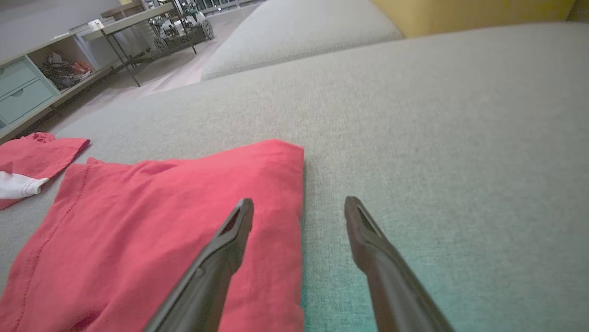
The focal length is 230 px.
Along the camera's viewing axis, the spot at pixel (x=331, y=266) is 0.14 meters out.
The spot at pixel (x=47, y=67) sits 1.96 meters from the camera.
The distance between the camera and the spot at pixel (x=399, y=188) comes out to 0.16 meters.
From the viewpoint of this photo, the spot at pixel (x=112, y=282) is 0.13 meters away.
